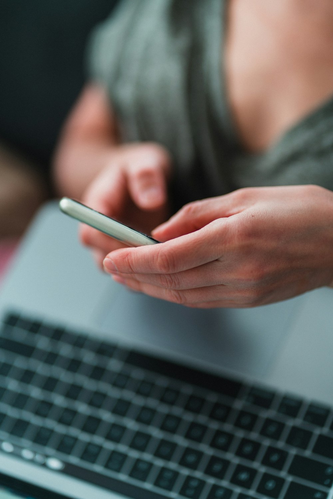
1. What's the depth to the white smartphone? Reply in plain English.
That's 46 cm.
